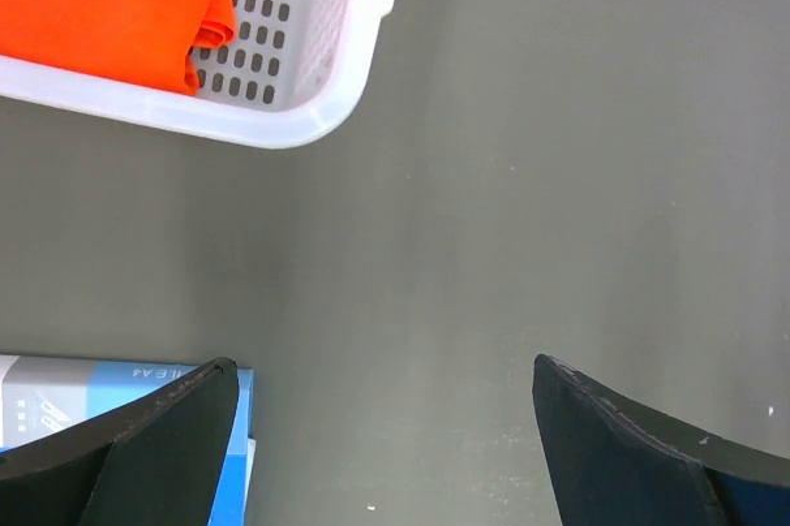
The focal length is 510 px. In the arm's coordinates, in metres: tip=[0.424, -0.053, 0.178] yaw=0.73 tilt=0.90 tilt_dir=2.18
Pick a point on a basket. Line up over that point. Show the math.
Basket: pixel (284, 85)
Spot straight below the gripper: (347, 343)
Gap right in the picture ≈ -0.037 m
Gap up in the picture ≈ 0.147 m
Picture right, in the arm's axes = (cos(yaw), sin(yaw)) = (cos(0.73), sin(0.73)) = (0.745, 0.667)
Picture up, in the arm's axes = (-sin(yaw), cos(yaw)) = (-0.667, 0.745)
Move = gap right * picture right + gap up * picture up = -0.037 * (0.745, 0.667) + 0.147 * (-0.667, 0.745) = (-0.126, 0.085) m
New position = tip + move = (0.424, -0.053) + (-0.126, 0.085) = (0.298, 0.032) m
Length of the move = sqrt((-0.126)^2 + 0.085^2) = 0.152 m
Lined up before moving (within 0.02 m)? 0.152 >= 0.02, so no
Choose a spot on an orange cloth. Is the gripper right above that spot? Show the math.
Orange cloth: pixel (133, 37)
Spot straight below the gripper: (347, 343)
Gap right in the picture ≈ -0.109 m
Gap up in the picture ≈ 0.154 m
Picture right, in the arm's axes = (cos(yaw), sin(yaw)) = (cos(0.73), sin(0.73)) = (0.745, 0.667)
Picture up, in the arm's axes = (-sin(yaw), cos(yaw)) = (-0.667, 0.745)
Move = gap right * picture right + gap up * picture up = -0.109 * (0.745, 0.667) + 0.154 * (-0.667, 0.745) = (-0.184, 0.042) m
New position = tip + move = (0.424, -0.053) + (-0.184, 0.042) = (0.240, -0.011) m
Length of the move = sqrt((-0.184)^2 + 0.042^2) = 0.189 m
Lined up (within 0.02 m)? 0.189 >= 0.02, so no
